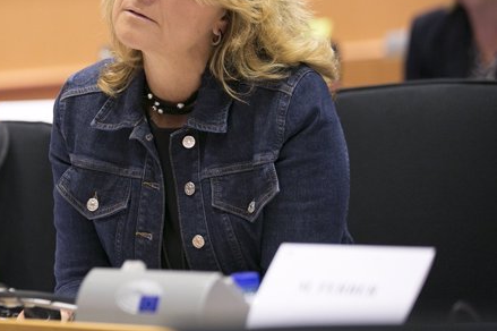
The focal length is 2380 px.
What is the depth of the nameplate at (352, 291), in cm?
297.9
